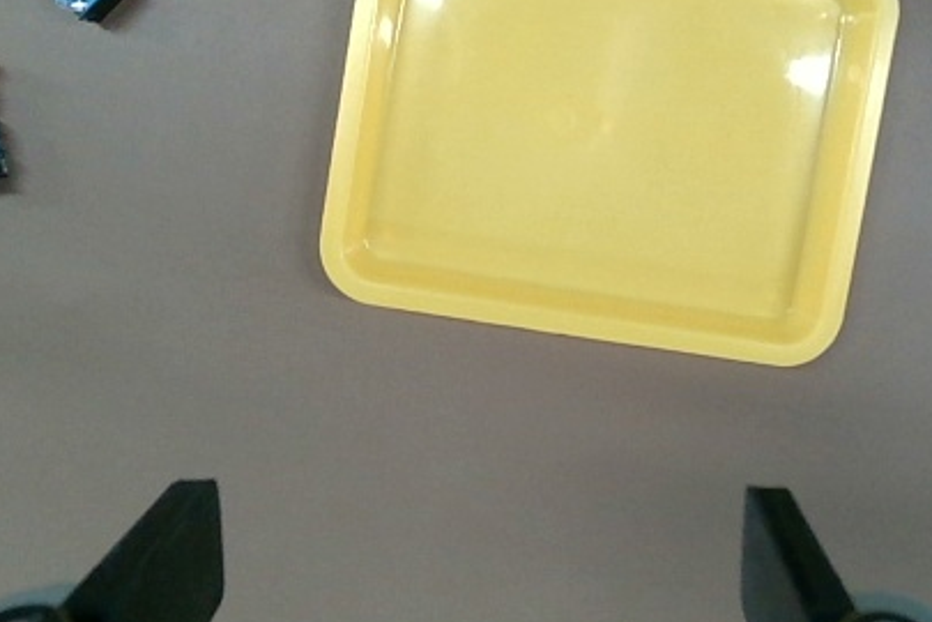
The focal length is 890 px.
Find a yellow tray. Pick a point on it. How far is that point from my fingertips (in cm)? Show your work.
Where the fingertips would meet: pixel (490, 505), depth ≈ 16.4 cm
Yellow tray: pixel (613, 109), depth ≈ 57.8 cm
Forward = object depth - fingertip depth = 57.8 - 16.4 = 41.4 cm
Right of the fingertips ≈ 5.3 cm
Down from the fingertips ≈ -10.6 cm
Total distance = √(forward² + right² + down²) = √(41.4² + 5.3² + (-10.6)²) = 43.1 cm
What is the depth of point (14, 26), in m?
0.56
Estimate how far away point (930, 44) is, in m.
0.58
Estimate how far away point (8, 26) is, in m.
0.56
